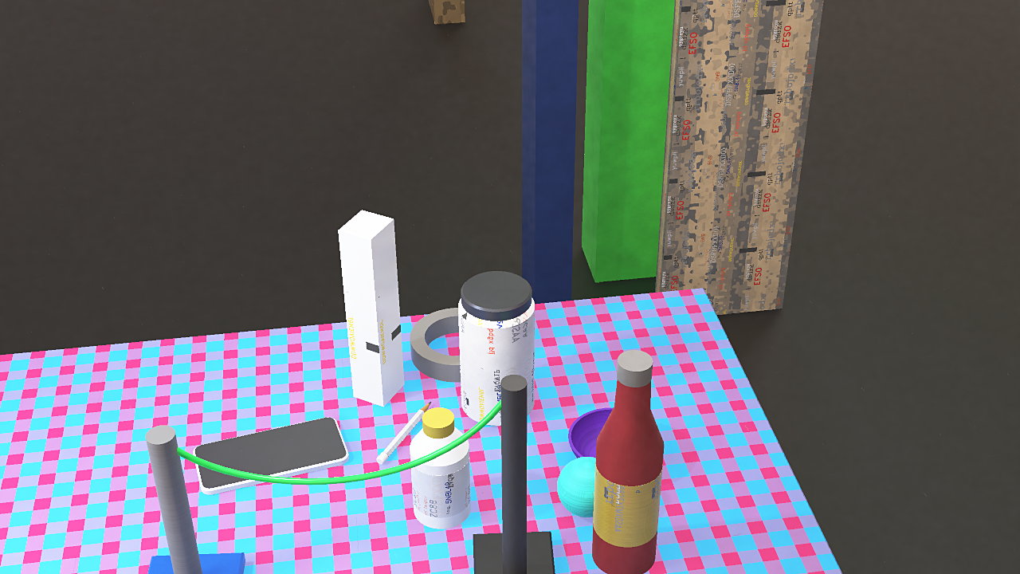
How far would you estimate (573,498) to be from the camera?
1278 mm

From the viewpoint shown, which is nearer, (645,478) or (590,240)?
(645,478)

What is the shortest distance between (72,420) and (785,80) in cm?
172.5

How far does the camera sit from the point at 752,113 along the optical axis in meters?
2.737

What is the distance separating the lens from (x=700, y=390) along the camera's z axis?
1.470 m

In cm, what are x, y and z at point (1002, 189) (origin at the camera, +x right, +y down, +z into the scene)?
(127.5, -25.3, 347.5)

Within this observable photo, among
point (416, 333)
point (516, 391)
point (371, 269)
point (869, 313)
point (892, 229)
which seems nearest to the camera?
point (516, 391)

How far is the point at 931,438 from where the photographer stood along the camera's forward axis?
2674mm

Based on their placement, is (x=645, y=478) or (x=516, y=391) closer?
(x=516, y=391)

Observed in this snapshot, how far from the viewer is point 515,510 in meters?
1.168

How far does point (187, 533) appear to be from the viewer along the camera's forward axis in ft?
3.834

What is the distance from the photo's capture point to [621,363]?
1134 millimetres

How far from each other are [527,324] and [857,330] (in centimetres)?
178.3

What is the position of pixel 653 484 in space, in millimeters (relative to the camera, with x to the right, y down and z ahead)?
(127, 175, 1188)

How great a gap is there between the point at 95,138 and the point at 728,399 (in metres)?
2.722

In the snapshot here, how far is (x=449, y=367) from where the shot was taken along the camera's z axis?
57.99 inches

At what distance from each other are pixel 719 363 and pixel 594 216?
5.135 feet

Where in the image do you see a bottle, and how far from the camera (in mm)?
(628, 473), 1170 mm

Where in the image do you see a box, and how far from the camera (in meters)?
[372, 306], 1.375 meters
